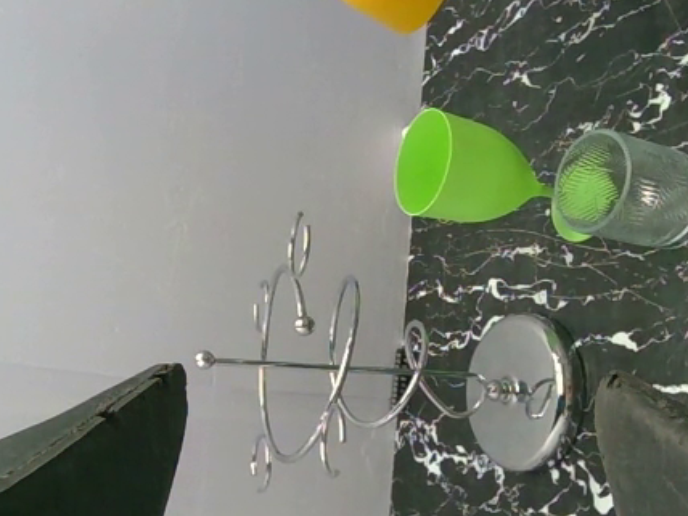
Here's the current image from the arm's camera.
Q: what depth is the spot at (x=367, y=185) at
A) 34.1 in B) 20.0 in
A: A
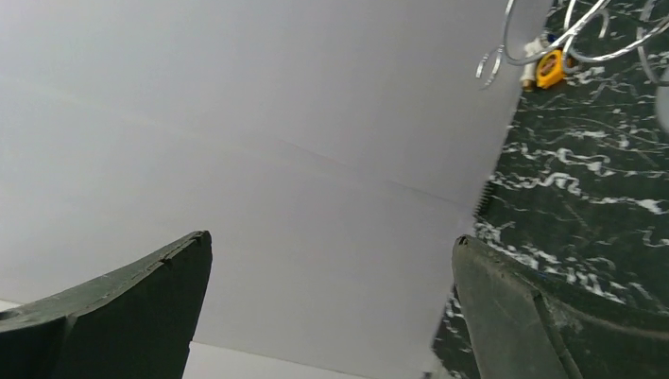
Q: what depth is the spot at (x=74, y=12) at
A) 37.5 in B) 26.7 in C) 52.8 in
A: B
